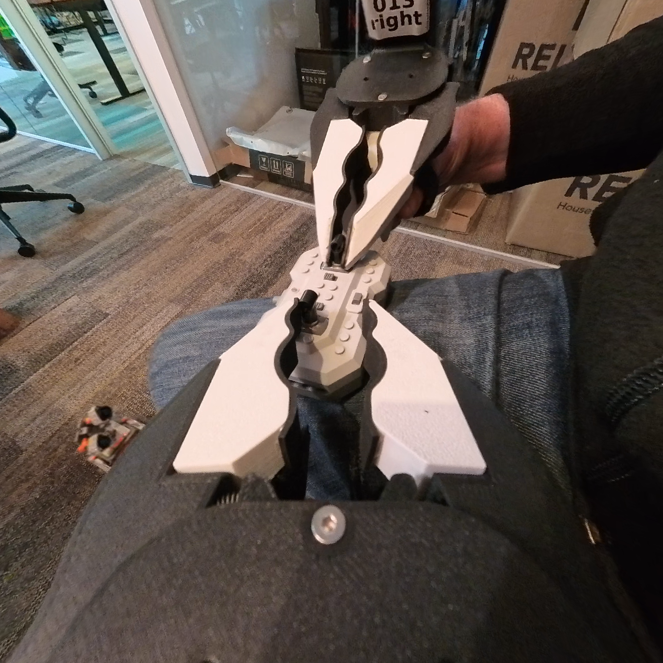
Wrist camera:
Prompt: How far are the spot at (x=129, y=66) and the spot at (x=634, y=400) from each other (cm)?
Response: 594.1 cm

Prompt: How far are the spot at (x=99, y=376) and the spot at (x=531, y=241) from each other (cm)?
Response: 174.5 cm

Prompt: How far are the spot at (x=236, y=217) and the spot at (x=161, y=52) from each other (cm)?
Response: 71.4 cm

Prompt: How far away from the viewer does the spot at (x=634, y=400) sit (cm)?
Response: 8.4 cm

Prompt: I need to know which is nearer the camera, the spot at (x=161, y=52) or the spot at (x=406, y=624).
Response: the spot at (x=406, y=624)

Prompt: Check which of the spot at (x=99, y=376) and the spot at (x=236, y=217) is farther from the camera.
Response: the spot at (x=236, y=217)

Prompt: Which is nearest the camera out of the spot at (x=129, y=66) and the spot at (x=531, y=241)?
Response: the spot at (x=531, y=241)

